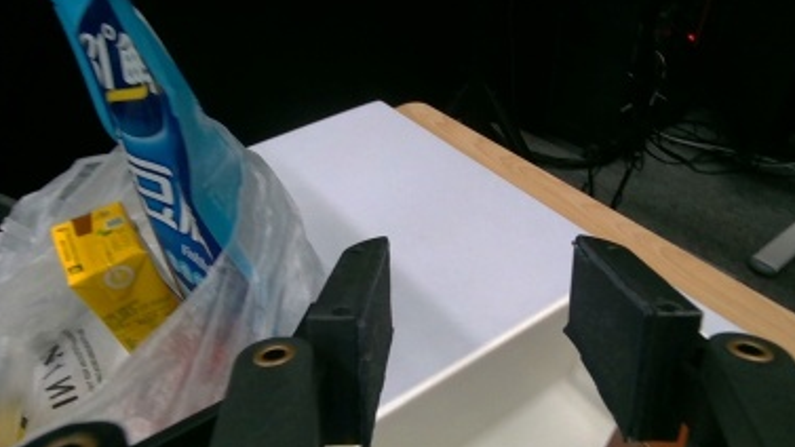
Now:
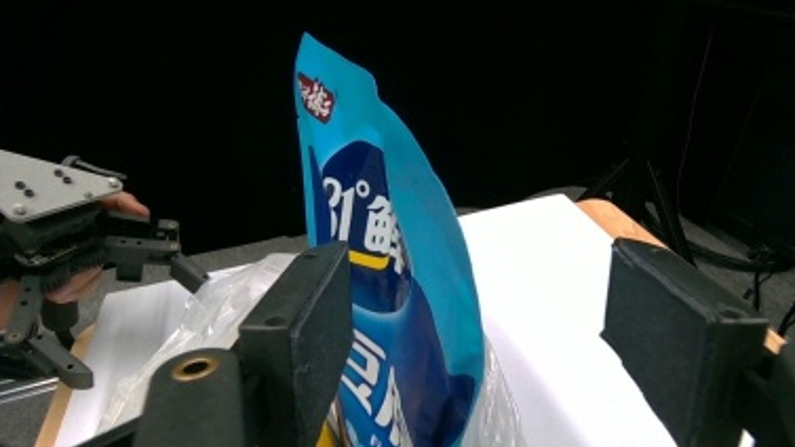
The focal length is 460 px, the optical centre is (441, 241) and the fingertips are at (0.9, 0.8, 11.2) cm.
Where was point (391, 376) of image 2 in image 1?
[179, 191]
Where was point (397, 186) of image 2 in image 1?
[130, 22]
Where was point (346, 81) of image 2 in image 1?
out of view
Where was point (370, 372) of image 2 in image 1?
[166, 194]
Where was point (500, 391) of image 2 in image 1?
[275, 186]
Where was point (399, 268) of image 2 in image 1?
[155, 90]
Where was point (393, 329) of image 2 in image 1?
[167, 143]
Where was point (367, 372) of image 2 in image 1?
[164, 195]
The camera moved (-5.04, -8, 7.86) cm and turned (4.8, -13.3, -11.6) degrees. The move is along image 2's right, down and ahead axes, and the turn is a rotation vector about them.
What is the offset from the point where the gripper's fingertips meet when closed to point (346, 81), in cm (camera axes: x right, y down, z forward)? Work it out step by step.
In image 1: out of view, so can't triangulate
Estimated depth ≈ 15.5 cm
Right of the camera = (x - centre x) · depth / focal length = (346 - 441) · 15.5 / 460 = -3.2 cm
Down from the camera = (y - centre y) · depth / focal length = (81 - 241) · 15.5 / 460 = -5.4 cm
From the fingertips = (right, down, depth) - fingertips = (-3.2, -5.4, 15.5) - (0.9, 0.8, 11.2) = (-4.1, -6.2, 4.3) cm
Is that point where the fingertips would close? no
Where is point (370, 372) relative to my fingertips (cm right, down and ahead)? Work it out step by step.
In image 1: (166, 194)
Lens distortion: small
Corrected for the turn = (166, 194) rotated by (-4.8, 13.3, 11.6) degrees = (306, 197)
Parallax in y = 197 - 372 = -175 px
Pixels from centre = 197 - 241 = -44 px
Depth = (focal length · move down - pixels from centre · move ahead) / parallax = (460 · (-8) - (-44) · 7.86) / (-175) = (-3680 - (-345.84)) / (-175) = -3334.16 / (-175) = 19.1 cm
Right of the camera = (x - centre x) · depth / focal length = (370 - 441) · 19.1 / 460 = -2.9 cm
Down from the camera = (y - centre y) · depth / focal length = (372 - 241) · 19.1 / 460 = 5.4 cm
From the fingertips = (right, down, depth) - fingertips = (-2.9, 5.4, 19.1) - (0.9, 0.8, 11.2) = (-3.8, 4.6, 7.9) cm
Is that point where the fingertips would close? no
